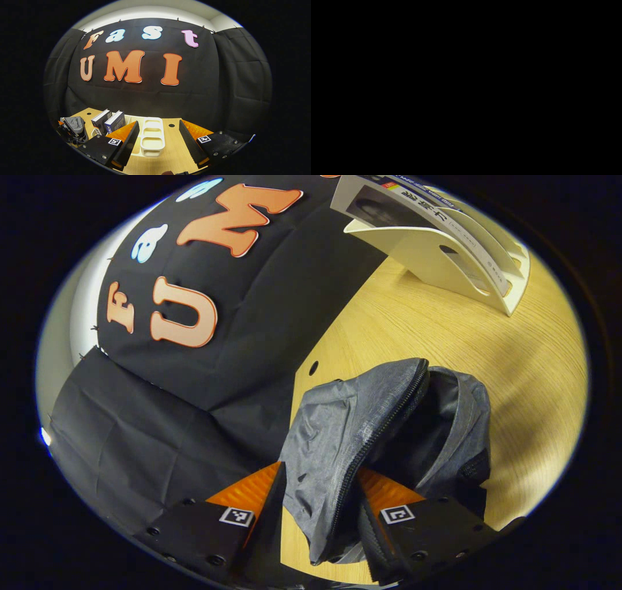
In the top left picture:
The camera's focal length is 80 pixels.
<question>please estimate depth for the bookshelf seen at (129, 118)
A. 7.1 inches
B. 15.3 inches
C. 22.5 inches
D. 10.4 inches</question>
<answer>B</answer>
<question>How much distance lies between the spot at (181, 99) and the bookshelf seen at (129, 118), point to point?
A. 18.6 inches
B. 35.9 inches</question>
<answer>A</answer>
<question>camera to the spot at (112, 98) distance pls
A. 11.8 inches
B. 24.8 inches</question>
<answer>B</answer>
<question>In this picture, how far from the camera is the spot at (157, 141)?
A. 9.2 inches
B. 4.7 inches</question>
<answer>A</answer>
